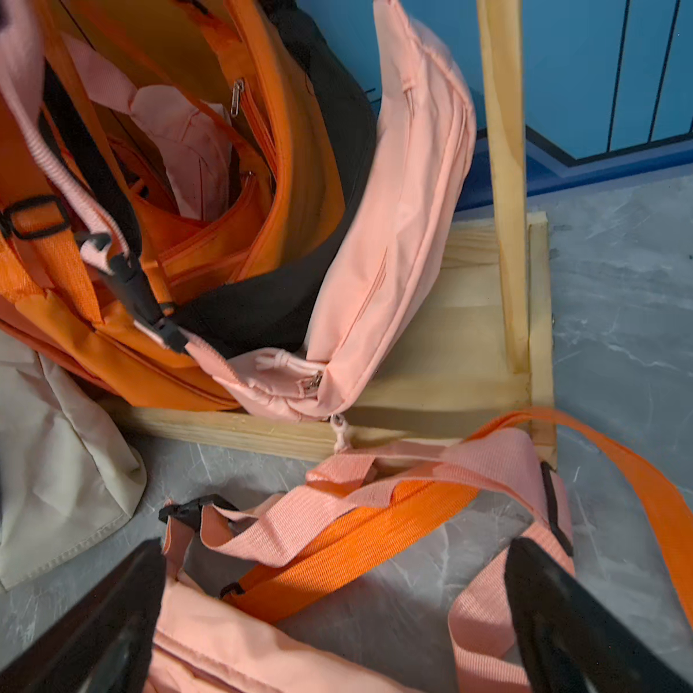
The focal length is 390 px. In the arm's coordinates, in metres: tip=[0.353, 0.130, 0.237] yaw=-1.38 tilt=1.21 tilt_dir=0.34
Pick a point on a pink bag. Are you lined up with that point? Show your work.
Pink bag: pixel (384, 270)
Going straight down, the gripper lands at: (459, 643)
Offset right in the image ≈ 0.002 m
Offset up in the image ≈ 0.190 m
Image right, in the arm's axes = (cos(yaw), sin(yaw)) = (cos(-1.38), sin(-1.38)) = (0.190, -0.982)
Image up, in the arm's axes = (-sin(yaw), cos(yaw)) = (0.982, 0.190)
Move = offset right · image right + offset up · image up = 0.002 · (0.190, -0.982) + 0.190 · (0.982, 0.190) = (0.187, 0.034) m
Goal = tip + move = (0.353, 0.130) + (0.187, 0.034) = (0.540, 0.164) m
Length of the move = √(0.187² + 0.034²) = 0.190 m
Lined up (within 0.02 m)? 0.190 ≥ 0.02, so no
